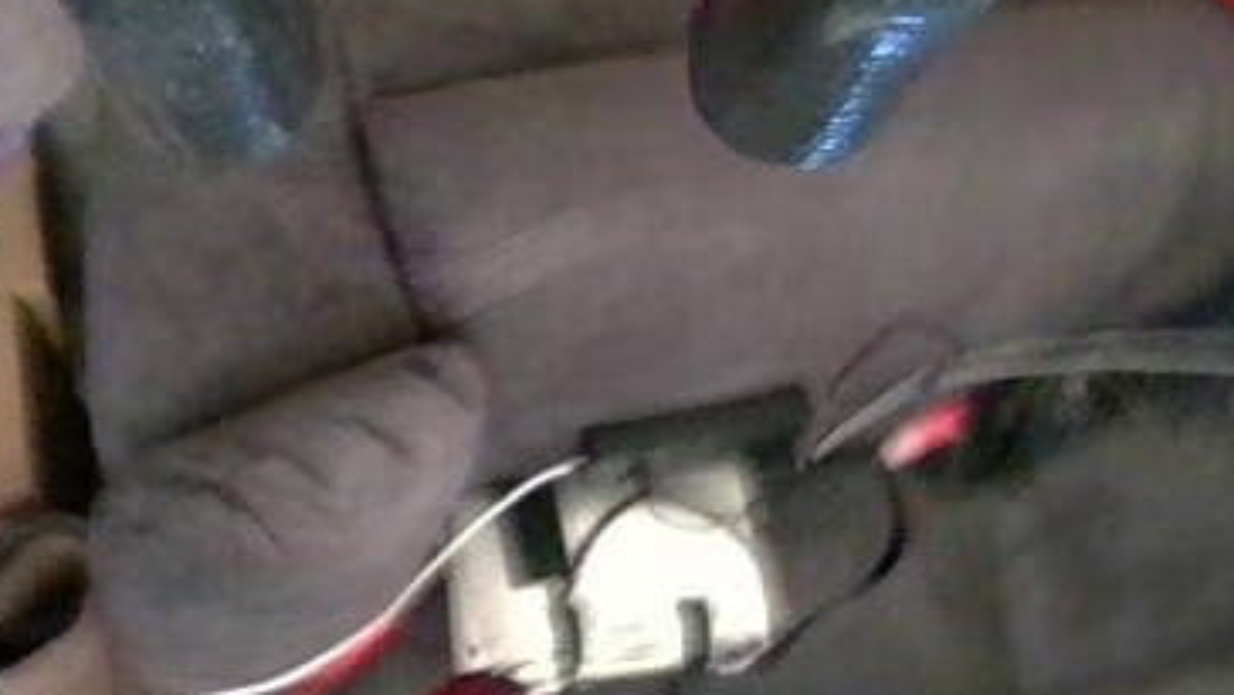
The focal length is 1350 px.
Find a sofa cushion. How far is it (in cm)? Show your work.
Position in the image: (269, 530)
Opposite edges: (103, 604), (477, 452)
Size in pixels = sqrt((477 - 103)**2 + (604 - 452)**2) = 404 px
Actual size ~ 27.0 cm
Depth = focal length * actual size / size in pixels = 1350 * 27.0 / 404 = 90.2 cm
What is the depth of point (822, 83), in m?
0.087
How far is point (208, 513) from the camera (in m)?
0.850
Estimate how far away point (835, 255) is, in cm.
104.7
